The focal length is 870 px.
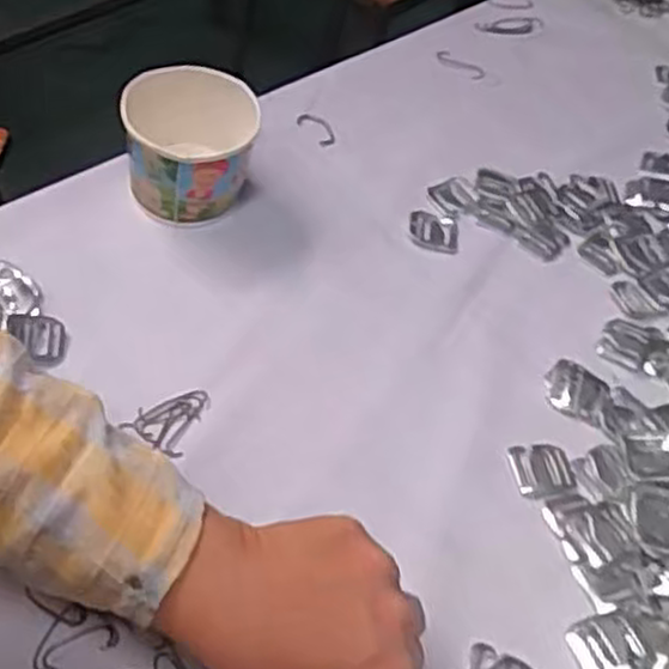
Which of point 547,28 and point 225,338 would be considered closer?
point 225,338

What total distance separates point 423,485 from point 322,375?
0.281ft

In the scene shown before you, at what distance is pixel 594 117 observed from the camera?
730mm

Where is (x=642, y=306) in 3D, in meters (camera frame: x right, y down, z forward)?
(0.202, -0.022, 0.618)

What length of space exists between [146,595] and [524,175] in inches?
17.71

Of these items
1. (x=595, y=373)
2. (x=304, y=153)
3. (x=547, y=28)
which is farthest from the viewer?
(x=547, y=28)

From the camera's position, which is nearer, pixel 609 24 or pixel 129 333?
pixel 129 333

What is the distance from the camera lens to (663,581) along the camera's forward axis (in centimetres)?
49.4

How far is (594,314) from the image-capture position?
609 mm

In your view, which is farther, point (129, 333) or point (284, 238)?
point (284, 238)

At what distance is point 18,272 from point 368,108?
1.073 feet

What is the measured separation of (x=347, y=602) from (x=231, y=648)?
0.050 m

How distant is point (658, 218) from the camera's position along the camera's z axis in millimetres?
667

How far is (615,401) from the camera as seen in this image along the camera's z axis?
1.856 ft

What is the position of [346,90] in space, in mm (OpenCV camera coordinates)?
(9, -206, 716)

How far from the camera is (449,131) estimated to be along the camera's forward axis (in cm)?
69.7

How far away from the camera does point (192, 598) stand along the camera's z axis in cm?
35.0

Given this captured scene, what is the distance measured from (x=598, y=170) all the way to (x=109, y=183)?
1.226ft

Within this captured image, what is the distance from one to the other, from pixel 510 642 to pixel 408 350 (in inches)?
6.82

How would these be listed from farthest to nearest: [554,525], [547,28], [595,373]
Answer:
[547,28], [595,373], [554,525]

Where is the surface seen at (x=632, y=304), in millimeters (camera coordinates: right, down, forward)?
(197, -23, 619)

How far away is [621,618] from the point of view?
48.7 centimetres

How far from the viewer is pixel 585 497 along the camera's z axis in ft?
1.711
